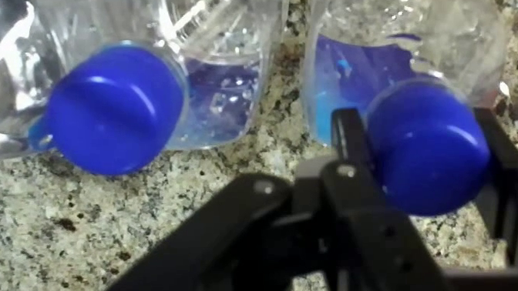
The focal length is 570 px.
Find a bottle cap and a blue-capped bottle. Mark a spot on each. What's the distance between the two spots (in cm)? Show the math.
Bottle cap: at (429, 146), depth ≈ 14.0 cm
Blue-capped bottle: at (405, 52), depth ≈ 18.2 cm
Difference across the image ≈ 2.6 cm
Depth difference = 18.2 - 14.0 = 4.2 cm
Straight-line distance = sqrt(difference across the image^2 + depth difference^2) = sqrt(2.6^2 + 4.2^2) = 4.9 cm
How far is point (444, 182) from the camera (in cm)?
14.4
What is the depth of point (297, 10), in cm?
31.0
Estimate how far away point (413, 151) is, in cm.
14.0
